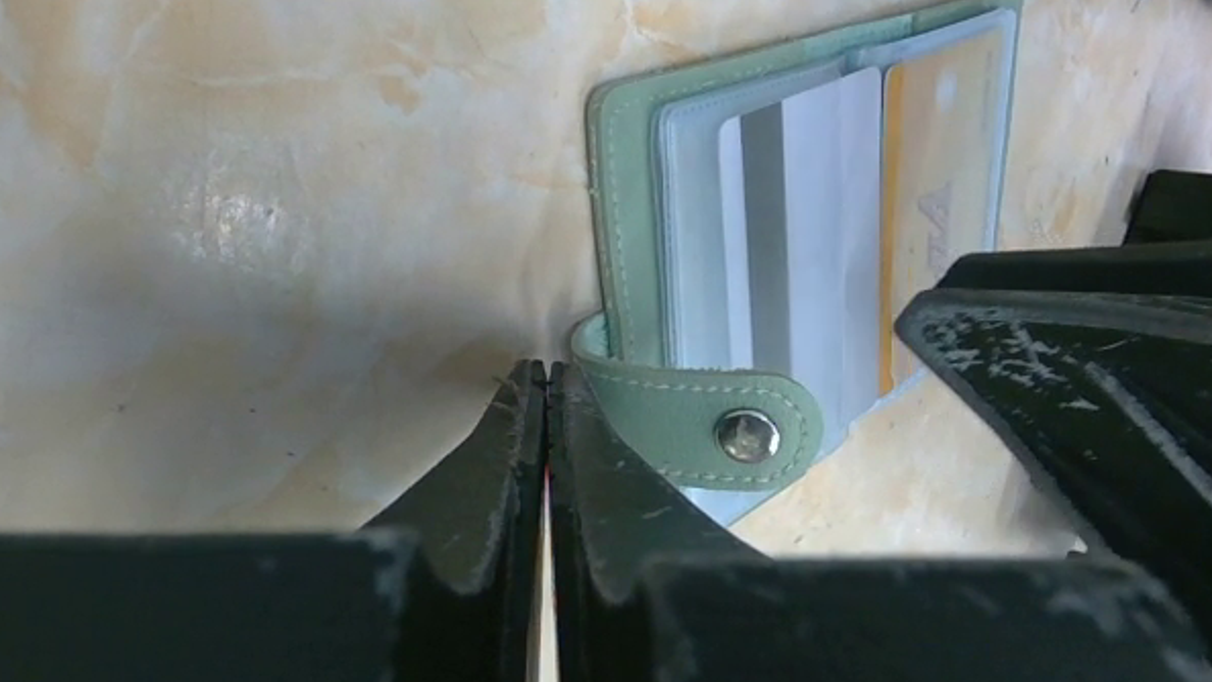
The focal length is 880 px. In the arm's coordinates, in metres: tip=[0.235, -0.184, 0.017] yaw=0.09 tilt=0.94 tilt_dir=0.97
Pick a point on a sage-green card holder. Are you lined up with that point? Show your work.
Sage-green card holder: pixel (680, 411)
Spot straight below the gripper: (521, 372)
Offset right in the picture ≈ 0.006 m
Offset up in the picture ≈ 0.000 m
Picture right, in the arm's axes = (cos(yaw), sin(yaw)) = (cos(0.09), sin(0.09)) = (0.996, 0.090)
Picture up, in the arm's axes = (-sin(yaw), cos(yaw)) = (-0.090, 0.996)
Move = offset right · picture right + offset up · picture up = 0.006 · (0.996, 0.090) + 0.000 · (-0.090, 0.996) = (0.006, 0.001) m
New position = tip + move = (0.235, -0.184) + (0.006, 0.001) = (0.241, -0.183) m
Length of the move = √(0.006² + 0.001²) = 0.006 m
Lined up (within 0.02 m)? 0.006 < 0.02, so yes
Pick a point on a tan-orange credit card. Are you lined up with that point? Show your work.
Tan-orange credit card: pixel (943, 113)
Spot straight below the gripper: (521, 372)
Offset right in the picture ≈ 0.133 m
Offset up in the picture ≈ 0.043 m
Picture right, in the arm's axes = (cos(yaw), sin(yaw)) = (cos(0.09), sin(0.09)) = (0.996, 0.090)
Picture up, in the arm's axes = (-sin(yaw), cos(yaw)) = (-0.090, 0.996)
Move = offset right · picture right + offset up · picture up = 0.133 · (0.996, 0.090) + 0.043 · (-0.090, 0.996) = (0.129, 0.055) m
New position = tip + move = (0.235, -0.184) + (0.129, 0.055) = (0.364, -0.129) m
Length of the move = √(0.129² + 0.055²) = 0.140 m
Lined up (within 0.02 m)? 0.140 ≥ 0.02, so no
